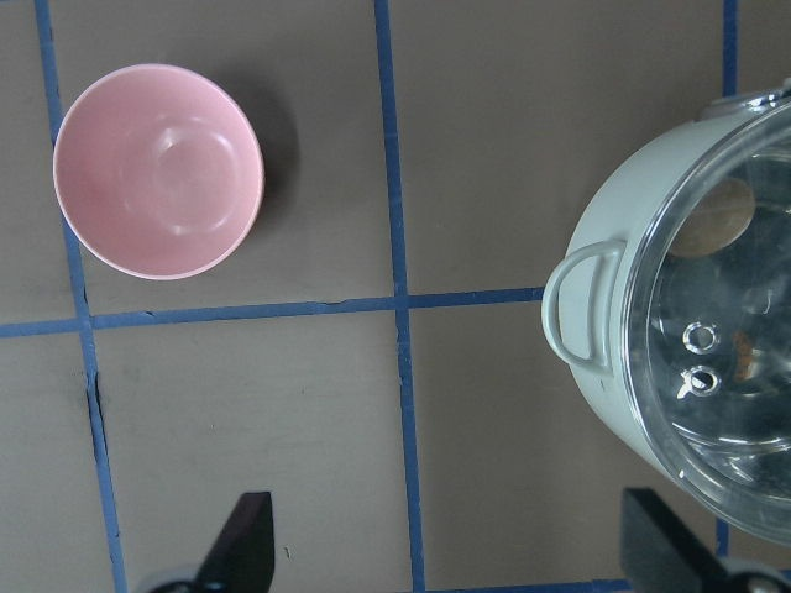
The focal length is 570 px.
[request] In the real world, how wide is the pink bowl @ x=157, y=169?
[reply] 13.2 cm
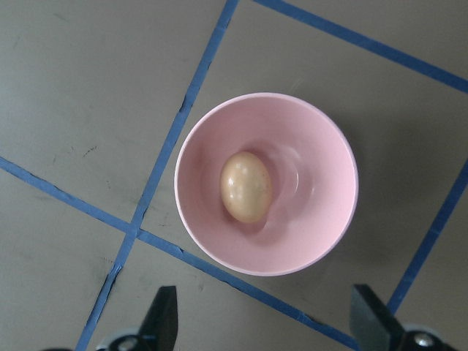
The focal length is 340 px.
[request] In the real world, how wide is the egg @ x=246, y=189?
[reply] 4.2 cm
